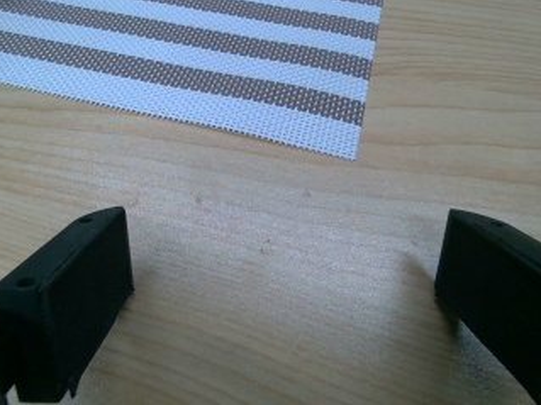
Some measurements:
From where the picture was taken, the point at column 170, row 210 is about 11.0 cm away.
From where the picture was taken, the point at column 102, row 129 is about 12.4 cm away.
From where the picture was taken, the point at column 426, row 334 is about 9.7 cm away.
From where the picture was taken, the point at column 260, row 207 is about 11.2 cm away.
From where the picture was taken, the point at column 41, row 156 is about 11.8 cm away.
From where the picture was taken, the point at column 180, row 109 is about 12.9 cm away.
